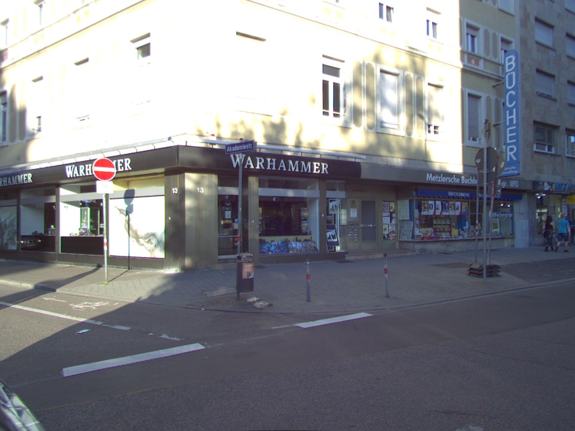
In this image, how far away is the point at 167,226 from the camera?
1096 centimetres

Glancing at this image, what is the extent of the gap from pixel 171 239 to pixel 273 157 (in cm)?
400

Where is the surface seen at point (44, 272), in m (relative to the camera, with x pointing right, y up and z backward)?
(-8.33, -1.89, -12.31)

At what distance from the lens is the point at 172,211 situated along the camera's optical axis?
10974 mm

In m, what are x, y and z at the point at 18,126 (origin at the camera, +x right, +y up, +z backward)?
(-11.99, 3.87, -15.94)

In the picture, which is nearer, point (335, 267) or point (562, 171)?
point (335, 267)

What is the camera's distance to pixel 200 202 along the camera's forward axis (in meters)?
10.8

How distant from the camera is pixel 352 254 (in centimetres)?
1443

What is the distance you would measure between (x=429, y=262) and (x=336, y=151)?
17.2 feet

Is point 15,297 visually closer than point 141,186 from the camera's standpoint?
Yes

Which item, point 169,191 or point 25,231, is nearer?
point 169,191

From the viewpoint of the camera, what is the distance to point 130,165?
35.6 feet

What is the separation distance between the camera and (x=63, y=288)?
9.31 metres

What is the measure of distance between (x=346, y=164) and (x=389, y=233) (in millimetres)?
4498

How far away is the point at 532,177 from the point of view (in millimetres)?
19727

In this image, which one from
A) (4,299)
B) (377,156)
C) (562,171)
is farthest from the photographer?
(562,171)

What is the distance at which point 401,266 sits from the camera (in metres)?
12.2

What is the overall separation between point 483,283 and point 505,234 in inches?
446

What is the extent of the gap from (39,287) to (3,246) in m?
9.75

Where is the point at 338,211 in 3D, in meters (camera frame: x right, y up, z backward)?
(2.05, 0.16, -14.38)

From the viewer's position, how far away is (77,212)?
14.7m

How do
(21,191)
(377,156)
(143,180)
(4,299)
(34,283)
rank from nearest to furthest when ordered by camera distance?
1. (4,299)
2. (34,283)
3. (143,180)
4. (377,156)
5. (21,191)

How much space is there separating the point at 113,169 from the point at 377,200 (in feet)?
33.9
